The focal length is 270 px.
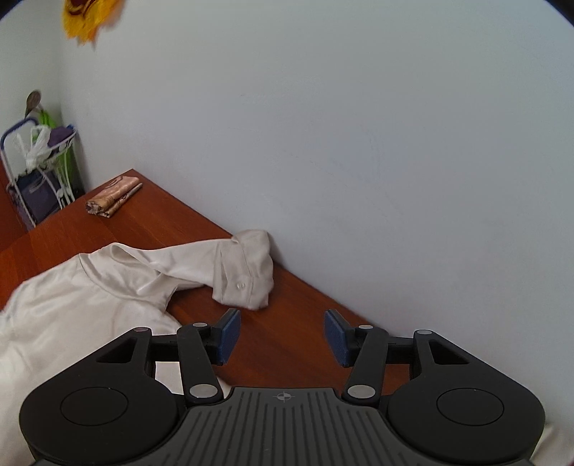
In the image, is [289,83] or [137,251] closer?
[289,83]

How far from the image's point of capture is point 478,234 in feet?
0.708

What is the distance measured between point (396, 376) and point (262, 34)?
1.489 ft

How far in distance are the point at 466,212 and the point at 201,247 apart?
0.377m

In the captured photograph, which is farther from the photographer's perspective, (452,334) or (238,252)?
(238,252)

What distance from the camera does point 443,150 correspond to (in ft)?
0.656

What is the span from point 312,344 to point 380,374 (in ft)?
0.942

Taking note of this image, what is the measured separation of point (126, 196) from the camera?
0.515 metres

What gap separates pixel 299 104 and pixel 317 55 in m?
0.062

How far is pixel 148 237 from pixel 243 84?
31.3 cm

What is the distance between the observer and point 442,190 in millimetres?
221

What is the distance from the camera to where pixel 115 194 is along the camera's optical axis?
48.9 cm

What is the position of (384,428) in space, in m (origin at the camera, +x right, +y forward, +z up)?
(0.021, 0.044, -0.038)

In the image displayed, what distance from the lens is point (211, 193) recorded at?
45.9 cm

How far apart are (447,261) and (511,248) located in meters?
0.076

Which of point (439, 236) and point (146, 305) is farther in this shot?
point (146, 305)

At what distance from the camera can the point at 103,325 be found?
0.304 metres

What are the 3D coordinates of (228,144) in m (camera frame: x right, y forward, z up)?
(-0.082, 0.367, 0.156)

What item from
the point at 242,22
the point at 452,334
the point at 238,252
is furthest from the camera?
the point at 238,252

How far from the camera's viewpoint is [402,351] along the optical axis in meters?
0.083

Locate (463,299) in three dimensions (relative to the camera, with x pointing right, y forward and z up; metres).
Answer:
(0.211, 0.261, -0.058)

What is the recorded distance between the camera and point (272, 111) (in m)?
0.292

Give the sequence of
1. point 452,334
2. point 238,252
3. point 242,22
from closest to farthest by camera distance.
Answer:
point 242,22
point 452,334
point 238,252
